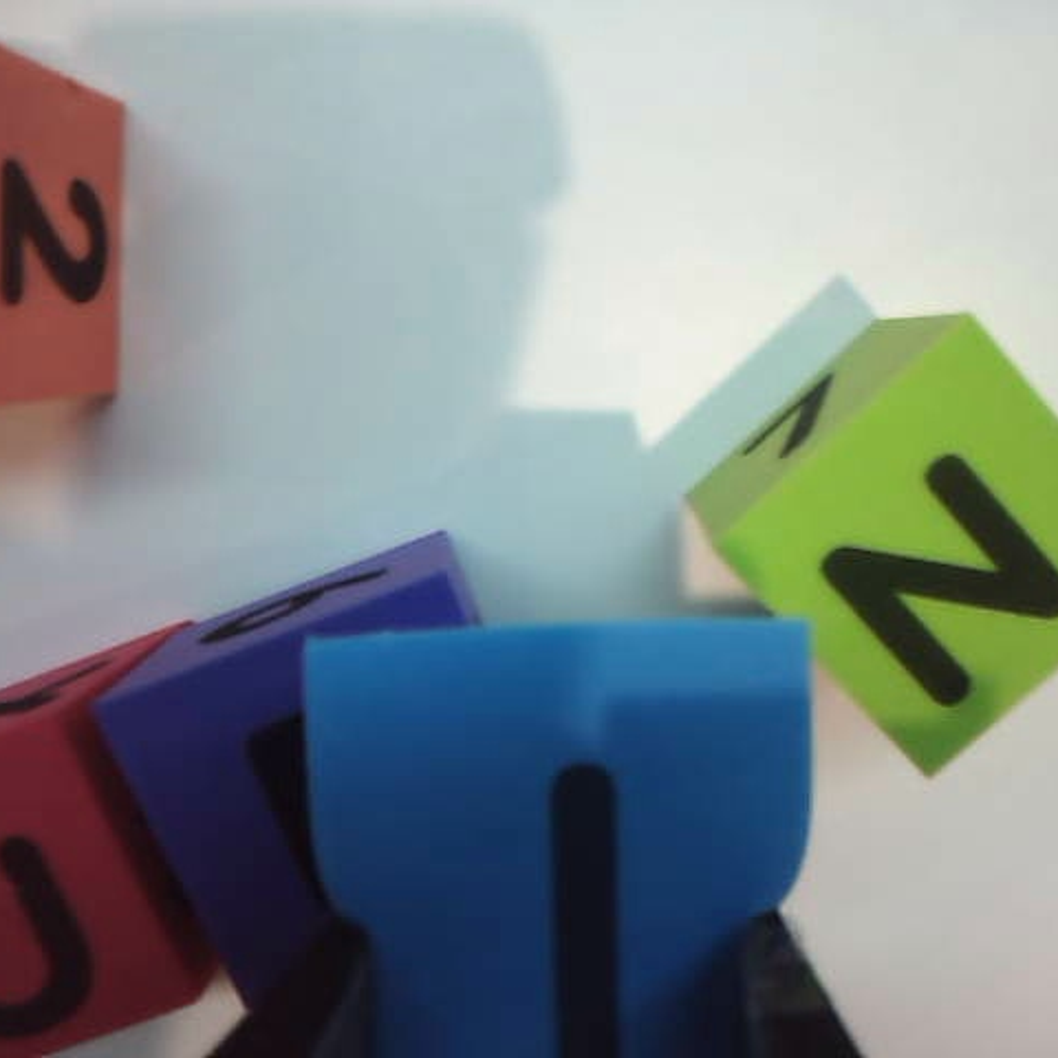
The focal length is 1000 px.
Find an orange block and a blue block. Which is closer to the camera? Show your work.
Orange block: at (31, 142), depth ≈ 14.9 cm
Blue block: at (560, 814), depth ≈ 9.7 cm
Compare the depths: 9.7 < 14.9
Closer to the camera: blue block
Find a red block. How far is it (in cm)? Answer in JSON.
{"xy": [71, 942], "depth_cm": 15.2}
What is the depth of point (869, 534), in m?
0.15
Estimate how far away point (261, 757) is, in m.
0.15
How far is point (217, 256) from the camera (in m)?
0.18
